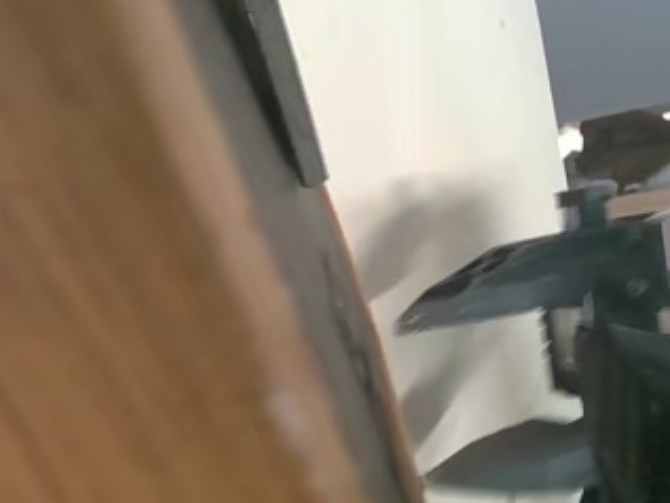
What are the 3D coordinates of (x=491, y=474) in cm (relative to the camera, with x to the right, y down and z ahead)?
(4.1, 5.9, 21.7)

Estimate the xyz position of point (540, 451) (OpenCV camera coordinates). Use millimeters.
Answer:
(53, 52, 216)

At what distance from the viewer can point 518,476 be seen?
21.4 cm

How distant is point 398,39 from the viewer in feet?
0.99

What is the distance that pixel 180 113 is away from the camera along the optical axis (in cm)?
6.3

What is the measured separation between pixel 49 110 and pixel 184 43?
0.038ft

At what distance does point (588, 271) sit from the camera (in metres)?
0.23

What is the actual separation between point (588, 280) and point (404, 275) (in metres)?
0.07

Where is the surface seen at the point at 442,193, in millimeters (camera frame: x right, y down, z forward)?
(42, -23, 332)

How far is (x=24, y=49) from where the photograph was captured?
0.202 ft

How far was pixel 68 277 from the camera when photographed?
64 millimetres

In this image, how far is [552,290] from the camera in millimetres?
231

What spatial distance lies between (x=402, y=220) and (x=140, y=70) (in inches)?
8.80

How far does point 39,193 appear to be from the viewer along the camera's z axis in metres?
0.06

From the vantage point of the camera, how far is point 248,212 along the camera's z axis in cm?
6.6
